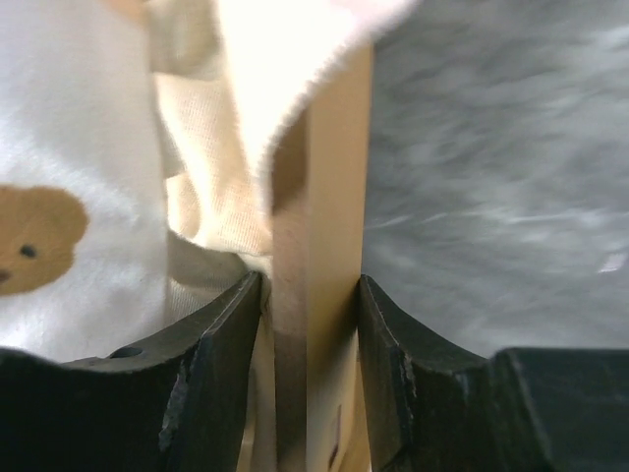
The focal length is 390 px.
What's the straight distance from pixel (558, 323) over to pixel (476, 103)?
a) 204mm
b) 412mm
c) 832mm
d) 101mm
d
Which is the closer of the two, pixel (250, 324) or pixel (558, 323)?
a) pixel (558, 323)
b) pixel (250, 324)
b
Say the depth of pixel (476, 103).
a) 319mm
b) 155mm
c) 37mm
d) 75mm
b
Determine whether pixel (546, 295) is located at a distance greater than 300mm from the camera.
a) Yes
b) No
b
pixel (382, 94) vs pixel (279, 130), which is further away
a) pixel (279, 130)
b) pixel (382, 94)
b
Find the real distance, not the image one, between pixel (279, 130) and pixel (250, 324).
a) 128mm
b) 85mm
c) 37mm
d) 56mm
d
What is the distance between the camera and pixel (603, 109)?
a) 141mm
b) 74mm
a
Estimate, in the real 3D scene, the distance from pixel (546, 295) to pixel (603, 109).
a) 319mm
b) 77mm
c) 157mm
b
